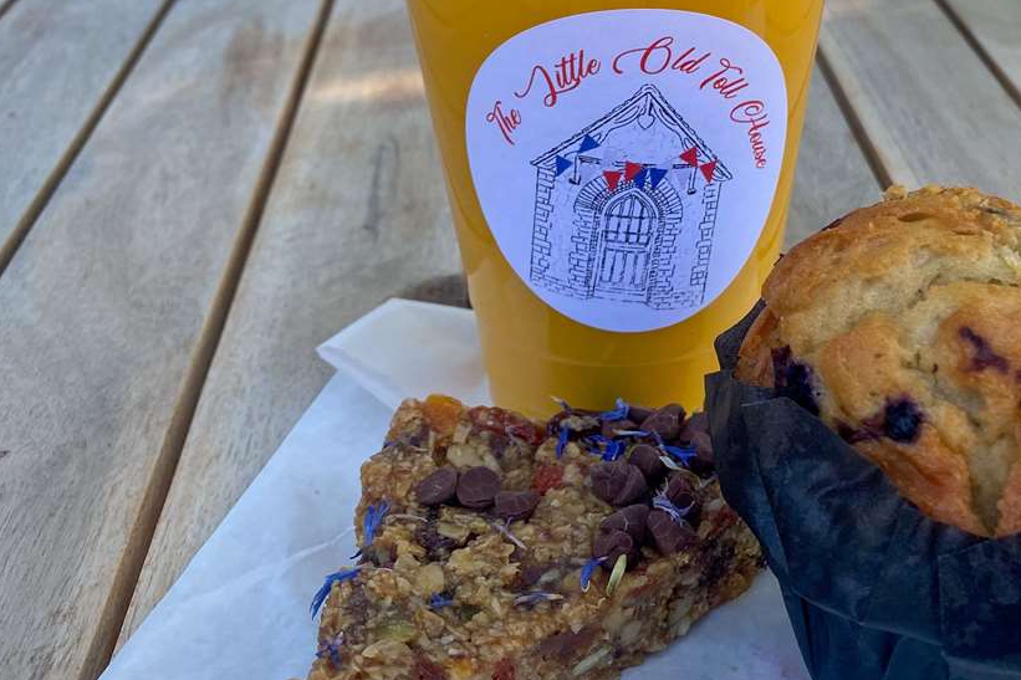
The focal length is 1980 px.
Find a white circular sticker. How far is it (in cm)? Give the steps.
Pixel: (629, 158)
Opposite edges: (547, 301), (708, 19)
Size in the image = √((708 − 547)² + (301 − 19)²) = 325 px
Actual size ≈ 5.6 cm
Distance from the camera = focal length × actual size ÷ size in the image = 1980 × 5.6 ÷ 325 = 34.1 cm
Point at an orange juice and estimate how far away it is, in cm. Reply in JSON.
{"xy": [616, 97], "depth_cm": 32.8}
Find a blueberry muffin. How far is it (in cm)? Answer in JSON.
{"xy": [1000, 356], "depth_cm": 29.1}
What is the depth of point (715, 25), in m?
0.328
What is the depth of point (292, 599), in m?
0.327
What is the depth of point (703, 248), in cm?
35.0
